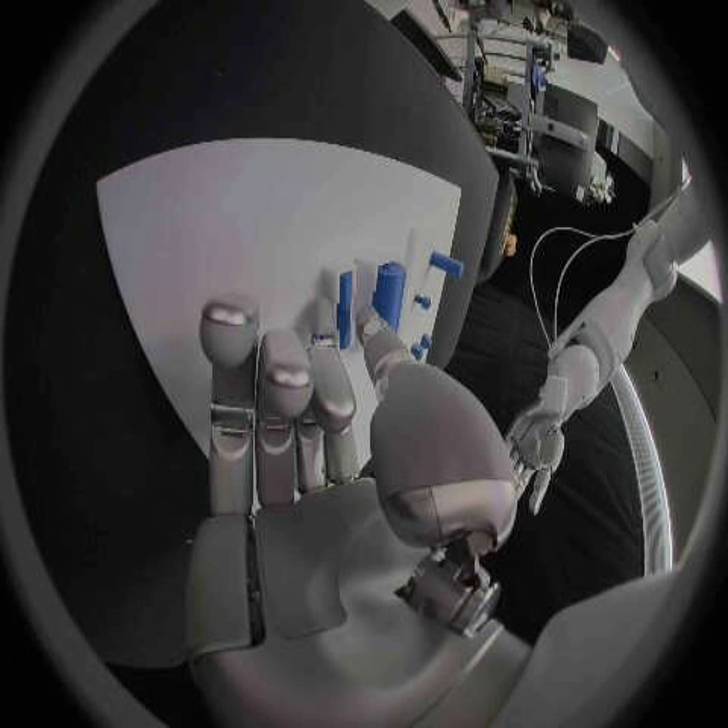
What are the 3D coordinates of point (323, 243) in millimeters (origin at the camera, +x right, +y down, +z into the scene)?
(-22, -61, 118)

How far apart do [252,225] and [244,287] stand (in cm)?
2.6

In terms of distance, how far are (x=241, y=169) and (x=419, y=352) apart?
27.5 cm

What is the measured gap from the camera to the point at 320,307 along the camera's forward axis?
0.452 ft

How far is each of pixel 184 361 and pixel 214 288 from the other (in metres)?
0.03

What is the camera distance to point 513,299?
2.36 metres

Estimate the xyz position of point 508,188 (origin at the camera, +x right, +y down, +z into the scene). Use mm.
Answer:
(1020, -950, 960)

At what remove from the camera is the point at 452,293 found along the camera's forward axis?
1.409 ft

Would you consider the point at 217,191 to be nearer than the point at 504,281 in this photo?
Yes

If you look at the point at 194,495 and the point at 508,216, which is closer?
the point at 194,495

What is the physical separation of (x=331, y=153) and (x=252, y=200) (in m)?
0.05

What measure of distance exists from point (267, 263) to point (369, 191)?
85 mm

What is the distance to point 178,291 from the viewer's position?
0.07 meters

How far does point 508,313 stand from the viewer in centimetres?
200.1

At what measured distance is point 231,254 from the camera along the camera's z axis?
0.08 m

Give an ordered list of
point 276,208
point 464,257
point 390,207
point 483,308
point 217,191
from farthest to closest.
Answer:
point 483,308
point 464,257
point 390,207
point 276,208
point 217,191

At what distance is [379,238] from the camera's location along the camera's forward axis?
0.16m

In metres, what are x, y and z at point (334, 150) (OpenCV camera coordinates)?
(-0.014, -0.101, 0.095)

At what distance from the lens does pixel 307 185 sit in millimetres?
93

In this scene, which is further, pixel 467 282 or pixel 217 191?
pixel 467 282

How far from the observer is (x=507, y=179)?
92.1 cm

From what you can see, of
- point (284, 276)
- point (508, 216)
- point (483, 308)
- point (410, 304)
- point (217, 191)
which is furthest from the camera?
point (483, 308)
